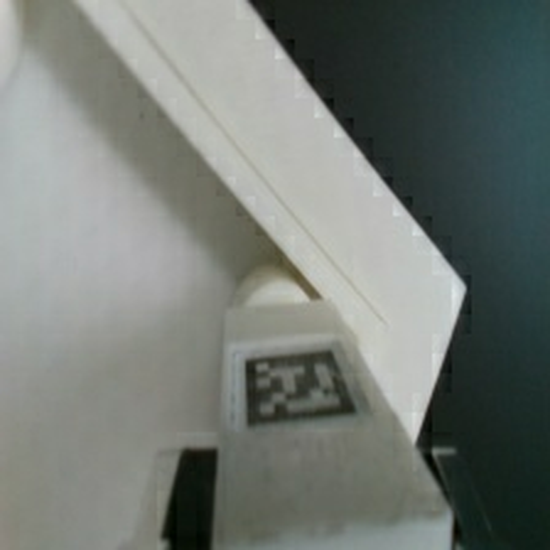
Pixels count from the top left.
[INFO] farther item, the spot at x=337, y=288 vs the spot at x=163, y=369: The spot at x=163, y=369
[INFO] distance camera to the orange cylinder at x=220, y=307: Orange cylinder not visible
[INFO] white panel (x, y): x=99, y=259
